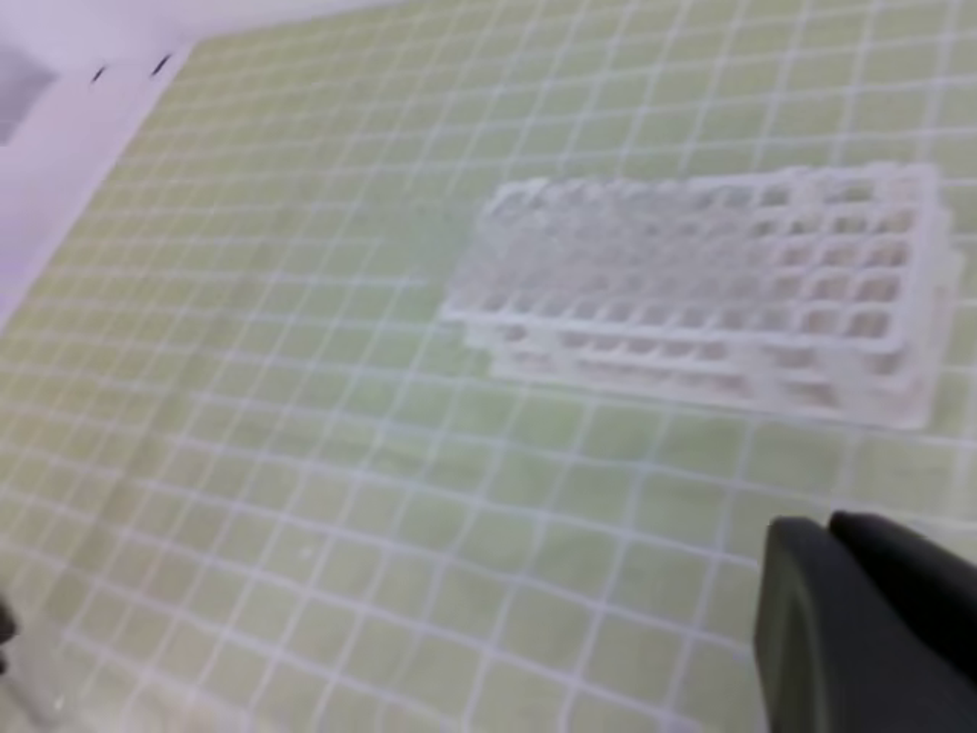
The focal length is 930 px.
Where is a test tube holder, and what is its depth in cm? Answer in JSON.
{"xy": [718, 290], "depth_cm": 44.4}
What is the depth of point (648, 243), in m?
0.478
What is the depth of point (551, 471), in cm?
51.3
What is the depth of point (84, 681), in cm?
59.6
